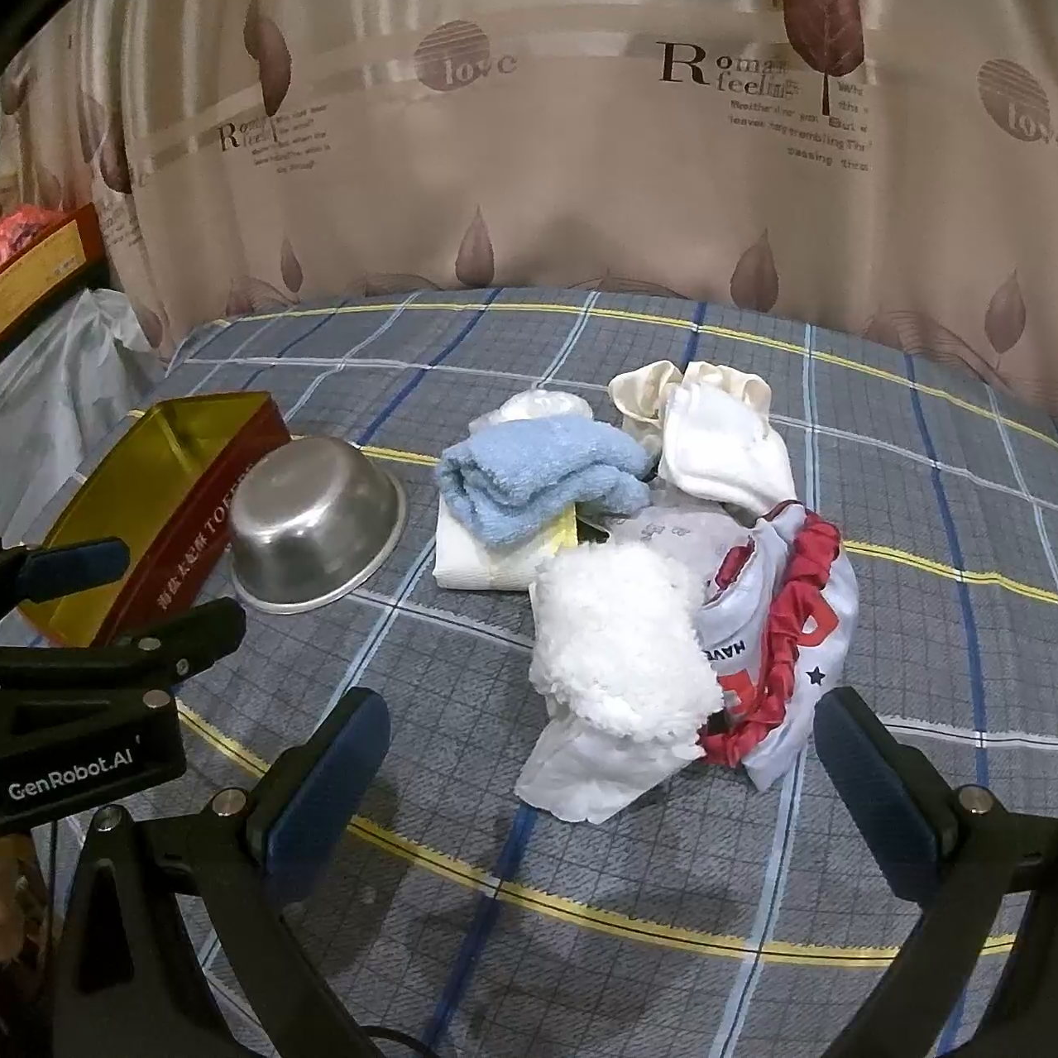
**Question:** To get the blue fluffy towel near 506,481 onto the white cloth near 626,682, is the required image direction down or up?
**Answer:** Down.

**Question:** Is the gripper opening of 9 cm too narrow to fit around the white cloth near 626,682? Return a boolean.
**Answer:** False

